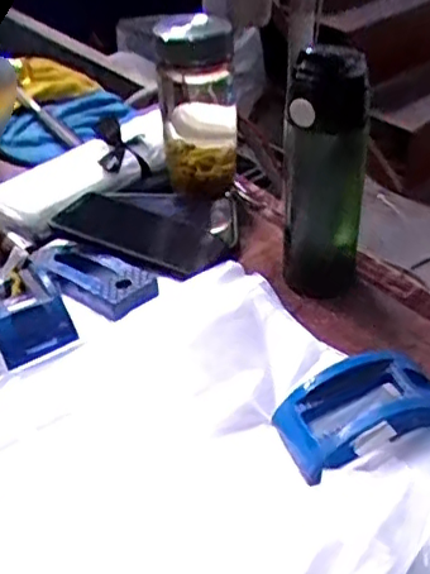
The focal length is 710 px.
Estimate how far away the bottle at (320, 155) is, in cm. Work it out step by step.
Edge pixels: (330, 44), (316, 297)
True size: about 22.2 cm
Size in the image = sqrt((330 - 316)^2 + (297 - 44)^2) = 253 px
Depth = focal length * true size / size in the image = 710 * 22.2 / 253 = 62.3 cm
